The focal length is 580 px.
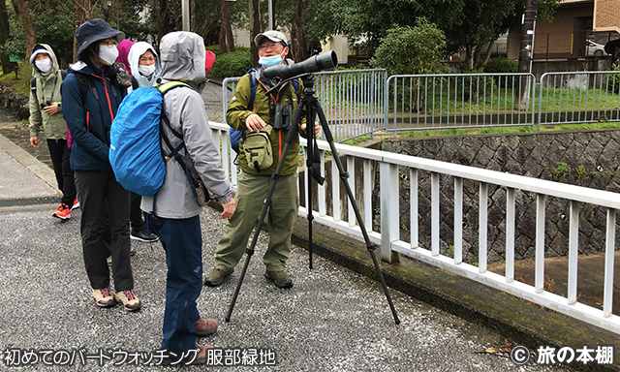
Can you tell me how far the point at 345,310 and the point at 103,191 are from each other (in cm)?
183

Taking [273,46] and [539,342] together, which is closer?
[539,342]

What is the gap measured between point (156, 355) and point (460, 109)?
8.89 m

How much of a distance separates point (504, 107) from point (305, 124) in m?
7.96

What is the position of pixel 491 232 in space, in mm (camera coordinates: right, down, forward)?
(2973, 769, 9562)

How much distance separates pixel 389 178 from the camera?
421cm

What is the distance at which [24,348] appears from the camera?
3.42 meters

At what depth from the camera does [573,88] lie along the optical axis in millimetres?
11820

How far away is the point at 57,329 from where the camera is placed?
366 cm

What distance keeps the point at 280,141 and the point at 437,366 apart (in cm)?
182

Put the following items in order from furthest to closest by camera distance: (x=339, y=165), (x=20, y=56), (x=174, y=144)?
(x=20, y=56), (x=339, y=165), (x=174, y=144)

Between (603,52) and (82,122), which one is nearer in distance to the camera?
(82,122)

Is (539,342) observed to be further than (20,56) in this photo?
No

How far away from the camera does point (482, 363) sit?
313cm

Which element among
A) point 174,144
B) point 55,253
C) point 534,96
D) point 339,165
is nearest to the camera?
point 174,144

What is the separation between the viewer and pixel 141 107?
2.92 metres

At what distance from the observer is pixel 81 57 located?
388 centimetres

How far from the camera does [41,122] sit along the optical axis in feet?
21.4

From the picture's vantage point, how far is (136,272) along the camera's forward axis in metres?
4.68

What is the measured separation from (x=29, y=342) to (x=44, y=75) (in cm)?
367

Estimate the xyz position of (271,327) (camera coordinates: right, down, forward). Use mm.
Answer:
(-239, 885, 3645)

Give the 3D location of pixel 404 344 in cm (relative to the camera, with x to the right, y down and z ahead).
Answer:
(54, 91, 337)

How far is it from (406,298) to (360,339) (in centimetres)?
69
